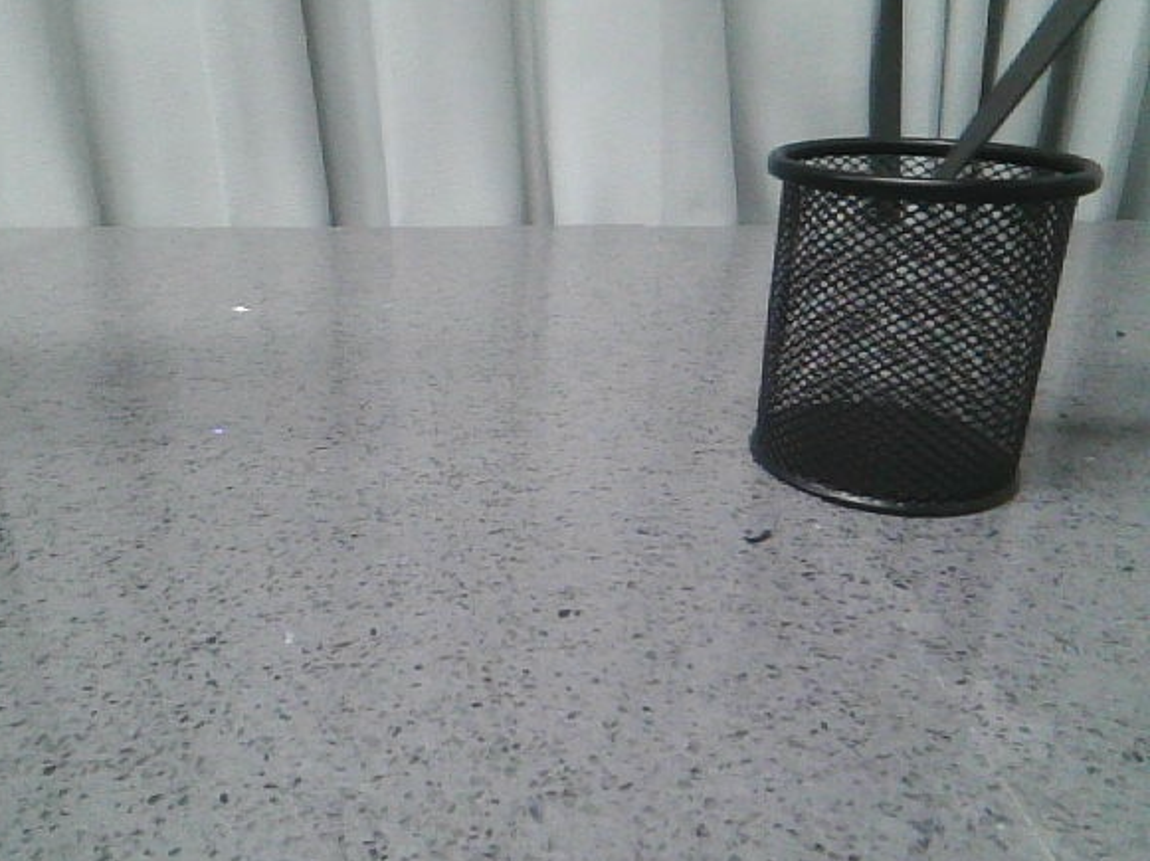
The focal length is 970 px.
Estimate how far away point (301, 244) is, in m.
0.677
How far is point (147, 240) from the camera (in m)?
0.711
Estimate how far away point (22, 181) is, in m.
0.657
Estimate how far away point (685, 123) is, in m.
0.639
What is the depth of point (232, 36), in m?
0.620
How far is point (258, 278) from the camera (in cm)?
68.3
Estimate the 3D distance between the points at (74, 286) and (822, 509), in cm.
58.5
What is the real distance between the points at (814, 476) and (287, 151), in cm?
48.1
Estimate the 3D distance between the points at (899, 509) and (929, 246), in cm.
7.6
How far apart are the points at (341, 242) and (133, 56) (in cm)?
18.6
